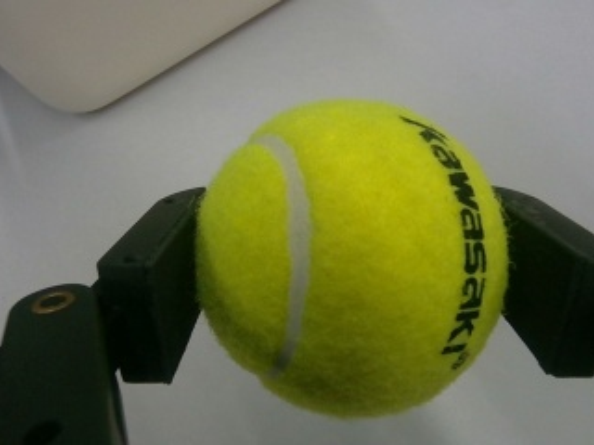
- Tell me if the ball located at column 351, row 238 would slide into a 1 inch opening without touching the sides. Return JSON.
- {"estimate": false}
